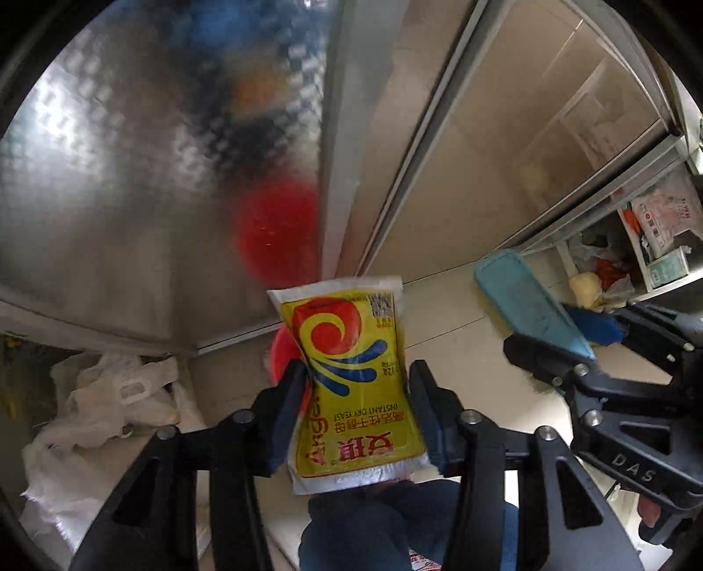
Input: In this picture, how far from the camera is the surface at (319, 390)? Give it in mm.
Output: about 104 mm
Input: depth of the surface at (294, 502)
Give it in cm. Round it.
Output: about 49 cm
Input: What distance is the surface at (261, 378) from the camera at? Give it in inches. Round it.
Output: about 22 in
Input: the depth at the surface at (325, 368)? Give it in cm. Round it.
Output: about 11 cm
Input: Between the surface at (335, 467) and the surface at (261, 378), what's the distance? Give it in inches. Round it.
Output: about 20 in
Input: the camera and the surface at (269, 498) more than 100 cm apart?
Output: no
